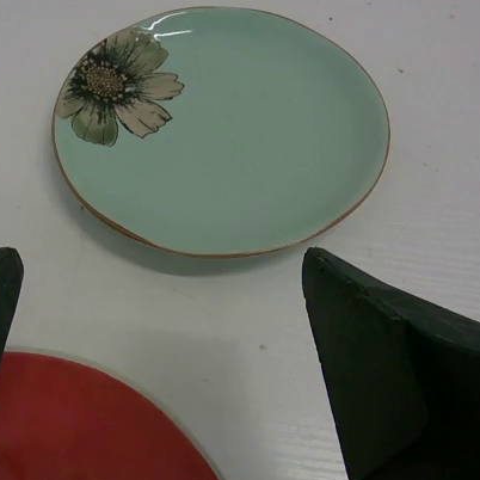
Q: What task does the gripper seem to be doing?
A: Handling plates on a table
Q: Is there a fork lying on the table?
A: No, there is no fork in view.
Q: How far do the arm's fingertips sit from the mint green plate at (233, 141)? Use a full sentence.
A: Right now, the mint green plate at (233, 141) is 15.3 centimeters from the gripper tips.
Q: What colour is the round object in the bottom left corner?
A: Red
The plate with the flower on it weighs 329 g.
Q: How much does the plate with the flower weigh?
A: The plate with the flower weighs 329 g.
